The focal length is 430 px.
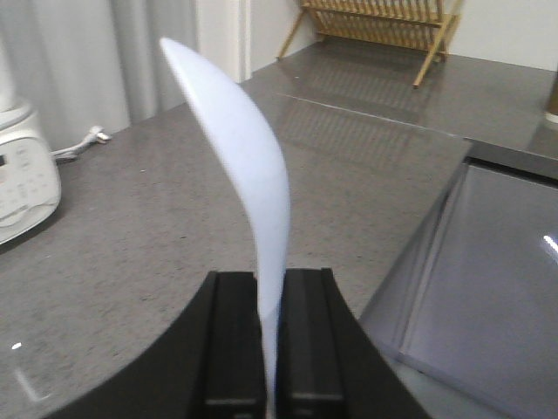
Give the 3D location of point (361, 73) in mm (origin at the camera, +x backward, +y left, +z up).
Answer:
(-1214, -256, 334)

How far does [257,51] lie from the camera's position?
3.971 ft

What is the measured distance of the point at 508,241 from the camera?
94.0cm

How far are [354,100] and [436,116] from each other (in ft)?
0.634

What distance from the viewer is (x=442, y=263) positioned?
1.055 meters

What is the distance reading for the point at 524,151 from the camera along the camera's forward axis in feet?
2.746

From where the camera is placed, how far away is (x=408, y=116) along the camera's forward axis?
3.194ft

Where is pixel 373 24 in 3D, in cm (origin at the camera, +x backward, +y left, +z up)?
(-126.5, -30.2, 49.3)

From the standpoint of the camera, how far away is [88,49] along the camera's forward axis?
0.799 meters

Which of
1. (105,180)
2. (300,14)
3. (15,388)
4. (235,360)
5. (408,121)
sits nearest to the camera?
(235,360)

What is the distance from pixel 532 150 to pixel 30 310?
88.1 cm

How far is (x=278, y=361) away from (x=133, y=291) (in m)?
0.476

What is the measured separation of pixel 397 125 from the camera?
36.99 inches

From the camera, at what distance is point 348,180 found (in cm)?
75.4

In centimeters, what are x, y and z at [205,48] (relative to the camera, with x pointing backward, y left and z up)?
(-104.1, 15.8, 34.8)

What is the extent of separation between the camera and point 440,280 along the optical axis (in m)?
1.078

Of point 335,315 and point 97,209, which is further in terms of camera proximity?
point 97,209

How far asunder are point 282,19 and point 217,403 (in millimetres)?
1313

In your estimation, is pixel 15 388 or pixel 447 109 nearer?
pixel 15 388

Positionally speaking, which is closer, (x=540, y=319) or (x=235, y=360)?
(x=235, y=360)

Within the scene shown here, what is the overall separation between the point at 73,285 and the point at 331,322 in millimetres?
520

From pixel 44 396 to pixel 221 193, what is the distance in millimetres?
380

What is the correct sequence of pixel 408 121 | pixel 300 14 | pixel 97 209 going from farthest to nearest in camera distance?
pixel 300 14, pixel 408 121, pixel 97 209
